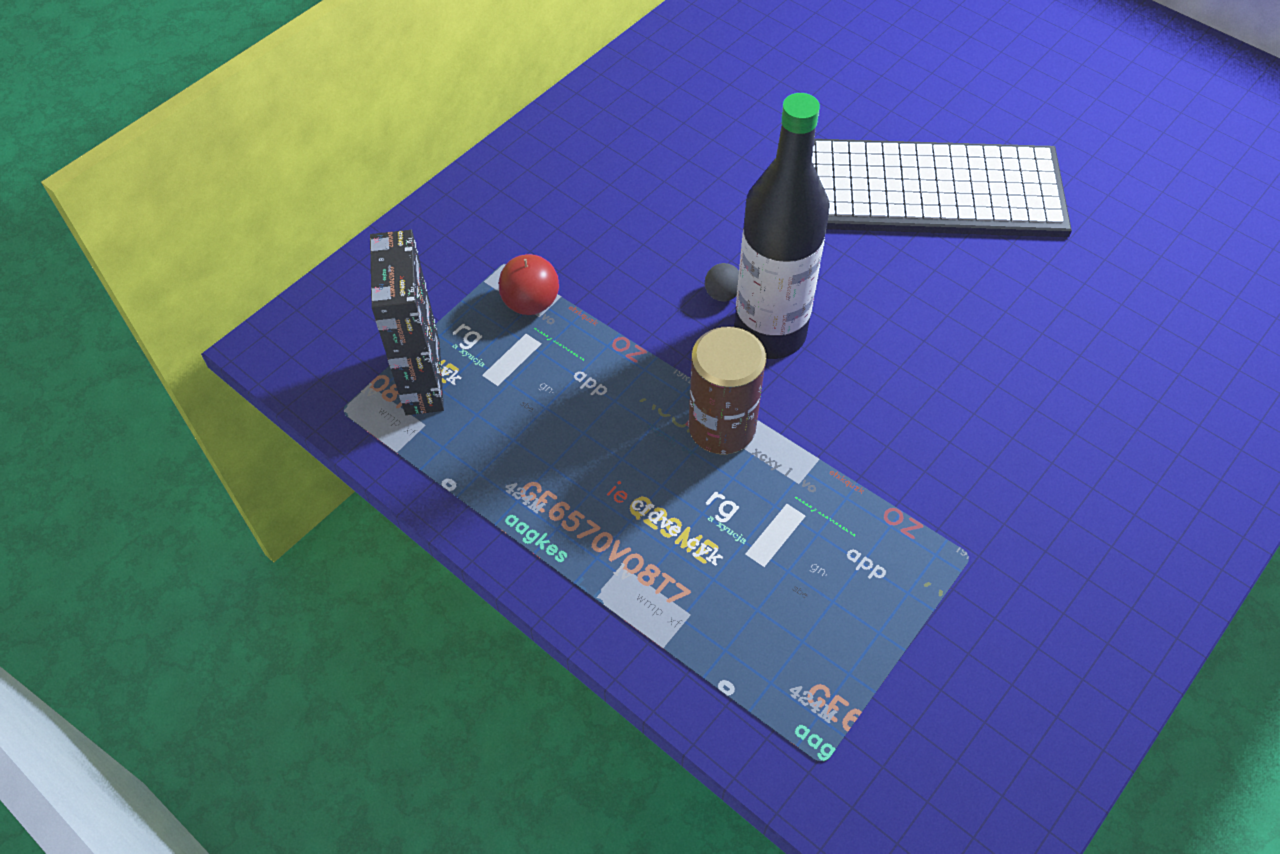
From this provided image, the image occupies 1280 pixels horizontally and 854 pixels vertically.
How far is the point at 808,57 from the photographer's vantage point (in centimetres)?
145.7

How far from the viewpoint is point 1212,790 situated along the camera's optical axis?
1.605 m

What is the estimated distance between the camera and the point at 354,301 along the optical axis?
1253mm

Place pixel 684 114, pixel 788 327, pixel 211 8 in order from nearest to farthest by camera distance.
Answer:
pixel 788 327 → pixel 684 114 → pixel 211 8

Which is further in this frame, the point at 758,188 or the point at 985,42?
the point at 985,42

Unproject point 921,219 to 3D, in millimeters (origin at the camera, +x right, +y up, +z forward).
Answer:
(307, 226, 1292)

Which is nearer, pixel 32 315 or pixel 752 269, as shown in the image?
pixel 752 269

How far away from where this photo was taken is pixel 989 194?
131.1 centimetres

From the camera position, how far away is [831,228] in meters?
1.300

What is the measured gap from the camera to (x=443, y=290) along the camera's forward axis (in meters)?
1.261

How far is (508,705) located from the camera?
167.8 centimetres

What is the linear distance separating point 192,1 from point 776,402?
1.949m

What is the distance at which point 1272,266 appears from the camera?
1.270m

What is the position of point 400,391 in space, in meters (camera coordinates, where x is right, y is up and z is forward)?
(-0.230, 0.034, 1.136)

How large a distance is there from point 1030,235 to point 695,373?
471mm

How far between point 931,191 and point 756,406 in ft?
1.270

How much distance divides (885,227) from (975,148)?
15.9cm
